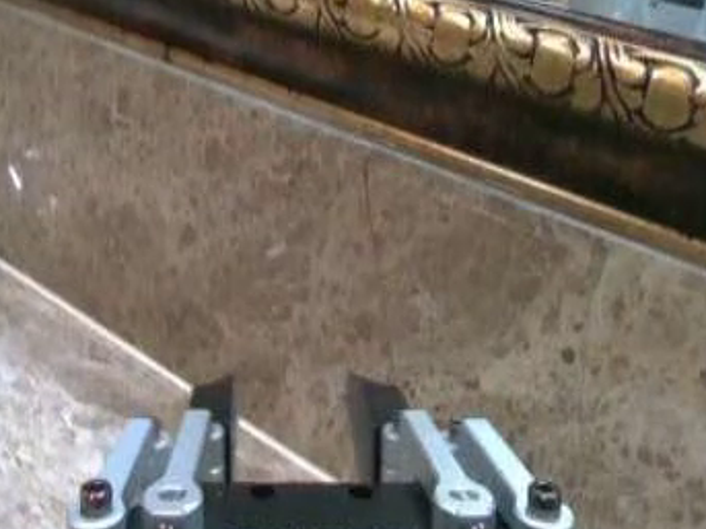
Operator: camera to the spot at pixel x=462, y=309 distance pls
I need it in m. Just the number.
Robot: 0.298
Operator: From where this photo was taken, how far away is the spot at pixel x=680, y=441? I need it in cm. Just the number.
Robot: 27.3
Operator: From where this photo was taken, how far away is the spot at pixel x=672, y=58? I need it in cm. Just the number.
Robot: 24.9
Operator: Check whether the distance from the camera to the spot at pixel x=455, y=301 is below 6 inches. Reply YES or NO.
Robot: NO
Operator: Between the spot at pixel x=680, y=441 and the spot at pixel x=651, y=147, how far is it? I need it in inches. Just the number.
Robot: 3.3
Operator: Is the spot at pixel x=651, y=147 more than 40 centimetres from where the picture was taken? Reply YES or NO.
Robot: NO
